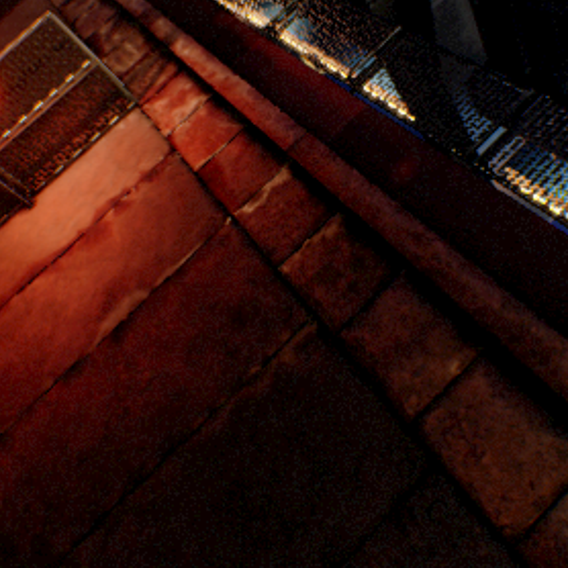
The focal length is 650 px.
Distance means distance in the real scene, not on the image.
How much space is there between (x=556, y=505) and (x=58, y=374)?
597 cm

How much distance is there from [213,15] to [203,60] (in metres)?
1.87

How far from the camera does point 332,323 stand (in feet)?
22.5

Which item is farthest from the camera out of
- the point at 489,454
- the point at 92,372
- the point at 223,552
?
the point at 92,372

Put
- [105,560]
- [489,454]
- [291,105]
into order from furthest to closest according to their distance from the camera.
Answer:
[291,105], [105,560], [489,454]

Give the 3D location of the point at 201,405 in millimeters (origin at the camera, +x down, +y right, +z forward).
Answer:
(1190, -862, 7298)

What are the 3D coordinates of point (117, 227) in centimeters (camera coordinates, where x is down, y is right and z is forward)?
(-88, -239, 950)

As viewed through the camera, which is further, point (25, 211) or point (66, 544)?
point (25, 211)

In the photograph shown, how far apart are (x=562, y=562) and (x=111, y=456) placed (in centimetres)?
460

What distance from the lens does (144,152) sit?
10111 mm

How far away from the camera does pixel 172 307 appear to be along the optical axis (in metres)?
8.19

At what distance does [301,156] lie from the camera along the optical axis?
26.2ft

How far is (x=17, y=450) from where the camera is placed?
329 inches

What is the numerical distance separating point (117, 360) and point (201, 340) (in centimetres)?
121

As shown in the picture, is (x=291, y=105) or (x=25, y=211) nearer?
(x=291, y=105)

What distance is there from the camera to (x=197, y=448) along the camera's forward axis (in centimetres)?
707

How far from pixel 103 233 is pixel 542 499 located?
22.1ft

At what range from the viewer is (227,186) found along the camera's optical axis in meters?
8.67

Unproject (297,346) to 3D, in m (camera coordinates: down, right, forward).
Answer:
(0.57, 0.14, 7.00)

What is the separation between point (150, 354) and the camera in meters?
8.02

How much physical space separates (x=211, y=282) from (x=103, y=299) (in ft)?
5.73

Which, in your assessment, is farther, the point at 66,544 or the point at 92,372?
the point at 92,372

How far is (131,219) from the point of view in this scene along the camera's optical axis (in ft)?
30.9
